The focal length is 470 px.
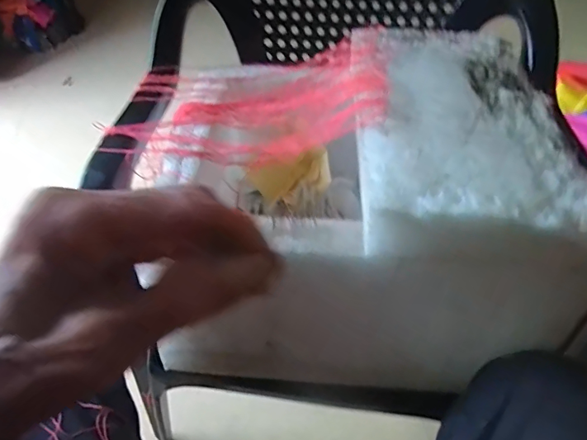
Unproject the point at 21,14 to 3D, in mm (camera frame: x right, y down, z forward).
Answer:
(-961, -724, 1573)

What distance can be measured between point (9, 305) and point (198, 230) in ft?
0.19

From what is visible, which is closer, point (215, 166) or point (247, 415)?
point (215, 166)

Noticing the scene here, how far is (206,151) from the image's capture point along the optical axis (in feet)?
1.37

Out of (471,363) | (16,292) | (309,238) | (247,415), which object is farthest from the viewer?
(247,415)

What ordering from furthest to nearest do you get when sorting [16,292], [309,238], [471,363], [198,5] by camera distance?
[198,5] > [471,363] > [309,238] > [16,292]

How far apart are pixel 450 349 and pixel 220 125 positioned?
28.9 centimetres

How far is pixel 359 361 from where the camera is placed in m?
0.42

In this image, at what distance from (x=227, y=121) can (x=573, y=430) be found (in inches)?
14.43

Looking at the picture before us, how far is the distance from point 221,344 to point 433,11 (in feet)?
1.46

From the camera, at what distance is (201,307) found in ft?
0.48

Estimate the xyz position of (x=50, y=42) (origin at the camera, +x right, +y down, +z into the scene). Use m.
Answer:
(-0.947, -0.691, 1.748)

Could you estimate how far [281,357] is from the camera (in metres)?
0.43

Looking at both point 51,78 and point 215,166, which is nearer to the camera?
point 215,166

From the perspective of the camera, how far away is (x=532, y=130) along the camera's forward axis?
1.242 feet

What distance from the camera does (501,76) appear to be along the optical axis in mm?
447

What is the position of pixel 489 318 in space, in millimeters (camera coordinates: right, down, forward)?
(151, 76, 375)

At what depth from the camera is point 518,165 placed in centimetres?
33.8

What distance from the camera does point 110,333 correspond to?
0.419ft

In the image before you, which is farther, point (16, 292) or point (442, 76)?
point (442, 76)

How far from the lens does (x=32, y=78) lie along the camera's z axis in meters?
1.54

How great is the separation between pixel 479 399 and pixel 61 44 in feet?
6.62

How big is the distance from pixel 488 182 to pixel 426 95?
0.12 metres
